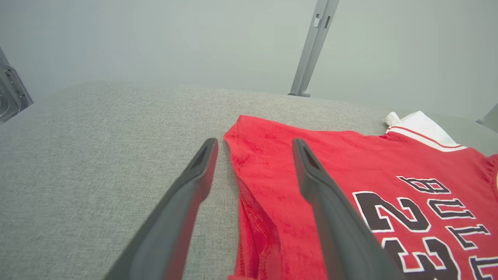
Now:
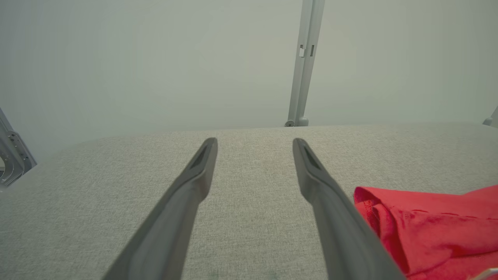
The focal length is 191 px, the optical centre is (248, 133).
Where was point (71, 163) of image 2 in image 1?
[79, 100]
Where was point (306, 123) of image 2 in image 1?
[309, 96]
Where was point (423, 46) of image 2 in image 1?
[437, 36]
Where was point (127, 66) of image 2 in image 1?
[132, 10]
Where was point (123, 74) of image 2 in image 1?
[128, 18]
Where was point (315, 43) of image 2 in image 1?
[332, 15]
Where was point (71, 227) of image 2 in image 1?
[85, 155]
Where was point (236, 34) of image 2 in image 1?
out of view
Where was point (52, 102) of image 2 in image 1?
[51, 40]
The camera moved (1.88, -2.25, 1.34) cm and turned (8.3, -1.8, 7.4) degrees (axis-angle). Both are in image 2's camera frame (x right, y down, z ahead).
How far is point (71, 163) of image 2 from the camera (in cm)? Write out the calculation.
In image 1: (79, 100)
Lens distortion: too large to triangulate
Estimated depth ≈ 29.2 cm
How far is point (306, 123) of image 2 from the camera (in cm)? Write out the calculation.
In image 1: (309, 96)
Lens distortion: small
Without the rotation = (309, 96) rotated by (-8.3, 1.8, -7.4) degrees = (311, 116)
Parallax in y = 116 - 123 = -7 px, too small to triangulate
Estimated depth ≈ 75.3 cm
